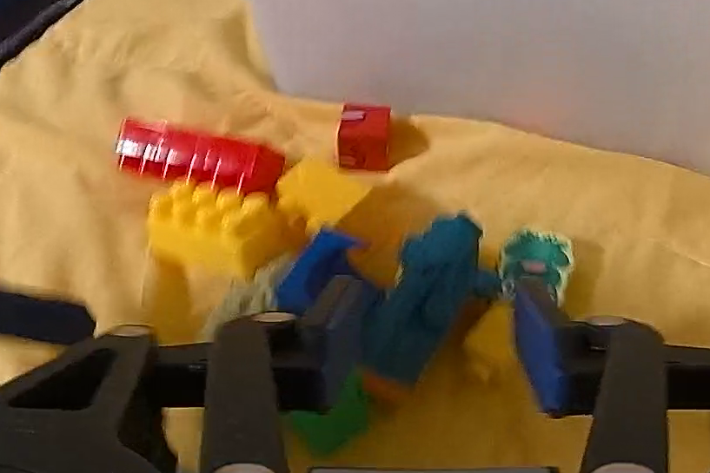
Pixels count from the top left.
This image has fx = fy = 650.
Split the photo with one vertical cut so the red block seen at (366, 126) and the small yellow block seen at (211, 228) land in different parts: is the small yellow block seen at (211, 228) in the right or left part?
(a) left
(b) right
(a) left

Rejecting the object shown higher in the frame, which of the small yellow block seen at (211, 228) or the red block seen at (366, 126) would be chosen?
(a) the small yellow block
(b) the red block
(a) the small yellow block

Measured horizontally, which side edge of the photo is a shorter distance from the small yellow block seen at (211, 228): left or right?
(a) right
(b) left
(b) left

